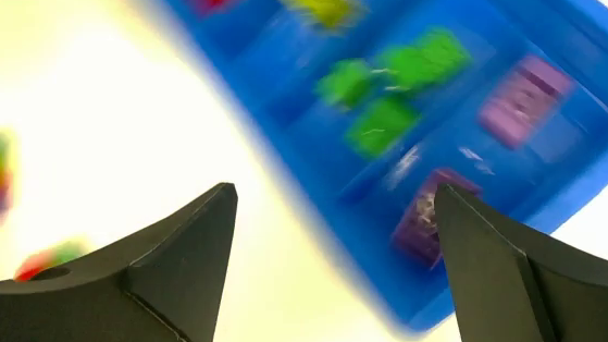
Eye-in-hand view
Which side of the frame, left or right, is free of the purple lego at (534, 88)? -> left
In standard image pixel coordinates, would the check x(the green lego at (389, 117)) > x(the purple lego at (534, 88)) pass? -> no
